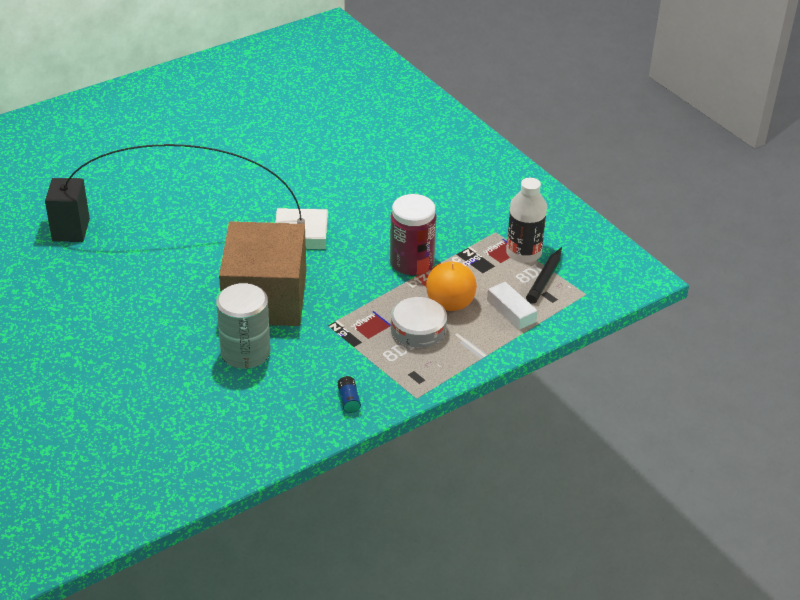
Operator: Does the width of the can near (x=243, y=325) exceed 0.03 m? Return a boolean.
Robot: True
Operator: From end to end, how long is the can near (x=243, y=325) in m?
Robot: 0.12 m
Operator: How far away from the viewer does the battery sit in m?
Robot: 2.02 m
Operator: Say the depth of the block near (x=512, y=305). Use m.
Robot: 2.17 m
